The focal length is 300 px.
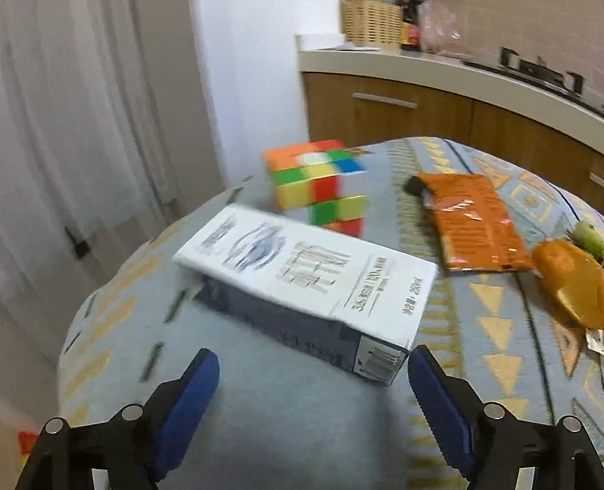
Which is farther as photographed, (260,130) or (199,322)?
(260,130)

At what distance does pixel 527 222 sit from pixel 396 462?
24.2 centimetres

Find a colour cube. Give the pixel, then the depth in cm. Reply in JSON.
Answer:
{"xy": [319, 187], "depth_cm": 17.5}

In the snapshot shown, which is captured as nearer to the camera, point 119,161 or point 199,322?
point 199,322

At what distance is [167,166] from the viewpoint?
82.2cm

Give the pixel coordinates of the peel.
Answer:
(576, 284)

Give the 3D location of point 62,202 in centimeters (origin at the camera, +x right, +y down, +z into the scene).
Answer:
(-65.9, -13.7, 62.0)

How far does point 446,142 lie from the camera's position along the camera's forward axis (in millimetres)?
356

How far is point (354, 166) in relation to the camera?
0.181m

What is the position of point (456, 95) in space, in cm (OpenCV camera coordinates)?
(25.9, -26.5, 41.6)

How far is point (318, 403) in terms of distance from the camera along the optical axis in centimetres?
12.8

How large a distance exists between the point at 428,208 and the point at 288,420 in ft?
0.575

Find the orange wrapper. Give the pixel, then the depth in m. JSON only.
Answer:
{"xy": [474, 223], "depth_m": 0.193}

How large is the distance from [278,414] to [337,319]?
0.057 metres

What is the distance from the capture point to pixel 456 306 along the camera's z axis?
0.536 ft

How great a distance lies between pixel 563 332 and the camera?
0.452ft

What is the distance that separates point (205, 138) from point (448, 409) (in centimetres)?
62.8

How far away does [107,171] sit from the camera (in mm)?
691

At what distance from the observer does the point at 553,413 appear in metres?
0.101

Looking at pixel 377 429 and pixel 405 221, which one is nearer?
pixel 377 429
